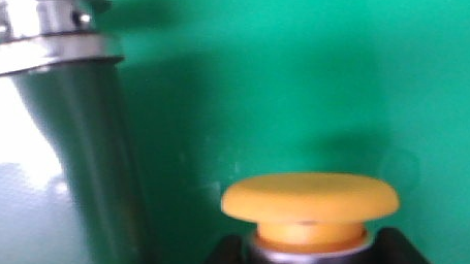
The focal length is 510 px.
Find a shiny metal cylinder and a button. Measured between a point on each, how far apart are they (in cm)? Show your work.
Shiny metal cylinder: at (41, 156), depth ≈ 10.0 cm
Button: at (309, 197), depth ≈ 10.1 cm
Difference across the image ≈ 5.3 cm
Depth difference = 10.1 − 10.0 = 0.1 cm
Distance = √(difference across the image² + depth difference²) = √(5.3² + 0.1²) = 5.3 cm
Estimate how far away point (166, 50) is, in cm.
15.5
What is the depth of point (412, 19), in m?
0.166
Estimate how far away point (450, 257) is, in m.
0.169
